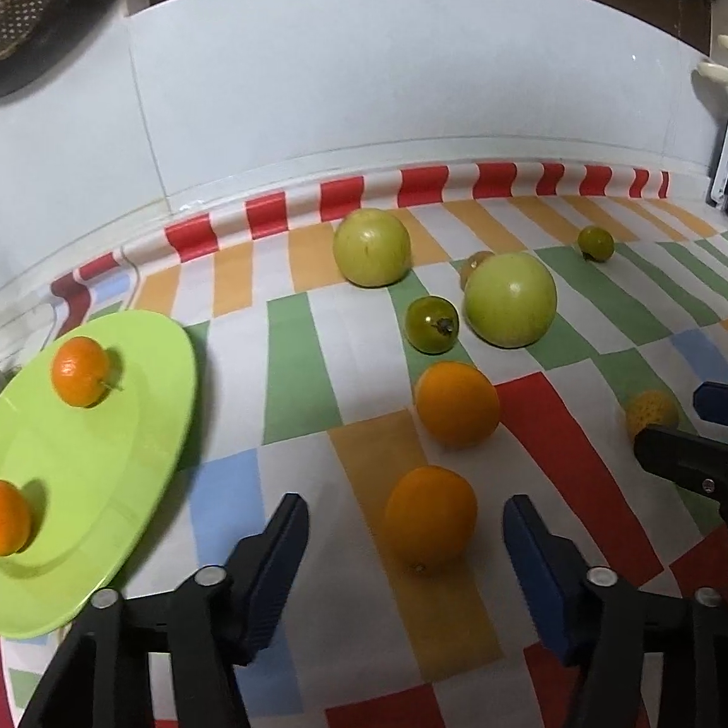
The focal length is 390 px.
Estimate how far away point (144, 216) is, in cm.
26.3
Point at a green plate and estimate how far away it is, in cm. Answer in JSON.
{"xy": [112, 478], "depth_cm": 14.8}
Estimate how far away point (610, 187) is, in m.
0.36
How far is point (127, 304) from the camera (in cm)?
26.0
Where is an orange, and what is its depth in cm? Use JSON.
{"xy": [431, 516], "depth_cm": 11.5}
